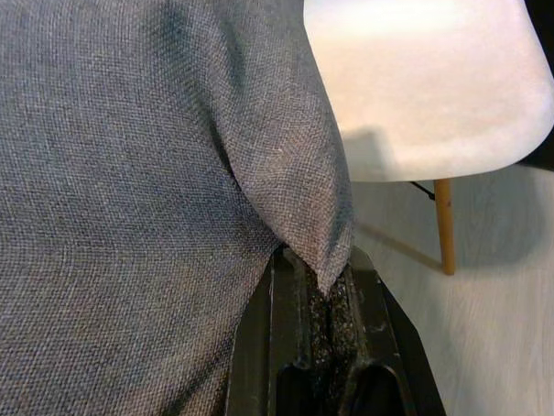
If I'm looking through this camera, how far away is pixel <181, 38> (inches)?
Approximately 3.9in
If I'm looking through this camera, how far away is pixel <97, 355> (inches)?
Approximately 3.0in
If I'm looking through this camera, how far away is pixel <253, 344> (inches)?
Approximately 2.7in
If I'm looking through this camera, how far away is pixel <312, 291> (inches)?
Approximately 3.1in
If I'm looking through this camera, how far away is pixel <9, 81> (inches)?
Approximately 3.5in
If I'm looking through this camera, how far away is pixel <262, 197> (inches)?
Approximately 3.7in
